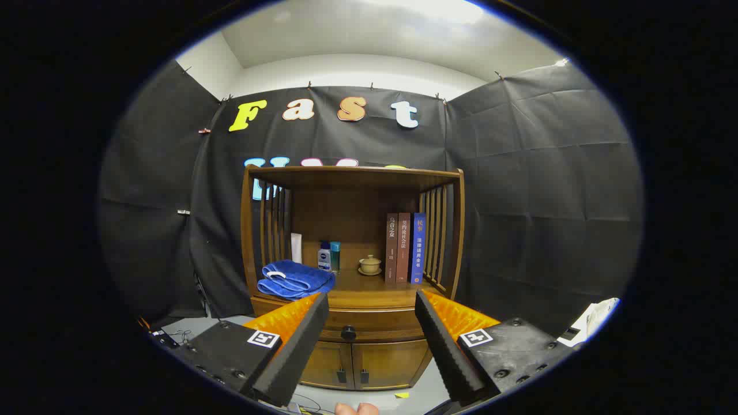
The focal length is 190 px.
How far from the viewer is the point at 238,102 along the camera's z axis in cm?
99.6

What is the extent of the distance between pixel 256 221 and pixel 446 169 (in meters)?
1.275

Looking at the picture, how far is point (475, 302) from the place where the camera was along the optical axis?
0.901 meters

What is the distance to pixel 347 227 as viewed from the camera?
755 mm

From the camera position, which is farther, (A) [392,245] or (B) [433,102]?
(B) [433,102]

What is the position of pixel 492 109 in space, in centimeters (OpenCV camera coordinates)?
(75.6, -77.3, 84.0)

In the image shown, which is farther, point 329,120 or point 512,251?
point 329,120

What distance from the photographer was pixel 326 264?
0.701m

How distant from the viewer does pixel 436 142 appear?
3.923 ft

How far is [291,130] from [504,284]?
166.7 centimetres

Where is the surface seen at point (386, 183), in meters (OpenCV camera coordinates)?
(0.037, -0.111, 0.562)

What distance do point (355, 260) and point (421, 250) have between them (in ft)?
0.980

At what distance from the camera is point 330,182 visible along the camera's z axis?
1.854 feet

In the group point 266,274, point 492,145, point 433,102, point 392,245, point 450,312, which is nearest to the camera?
point 450,312

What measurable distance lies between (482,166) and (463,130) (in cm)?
38.1

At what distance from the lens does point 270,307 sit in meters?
0.383

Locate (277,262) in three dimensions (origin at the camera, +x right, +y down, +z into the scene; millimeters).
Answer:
(-292, 165, 504)

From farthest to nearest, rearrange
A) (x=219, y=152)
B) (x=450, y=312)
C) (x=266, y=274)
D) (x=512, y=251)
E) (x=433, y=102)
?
(x=433, y=102), (x=219, y=152), (x=512, y=251), (x=266, y=274), (x=450, y=312)

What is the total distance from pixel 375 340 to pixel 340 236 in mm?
476

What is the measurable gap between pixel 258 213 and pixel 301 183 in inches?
23.77

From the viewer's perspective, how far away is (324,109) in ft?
3.647

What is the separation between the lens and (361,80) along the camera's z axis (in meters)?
1.203

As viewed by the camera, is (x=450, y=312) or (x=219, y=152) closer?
(x=450, y=312)
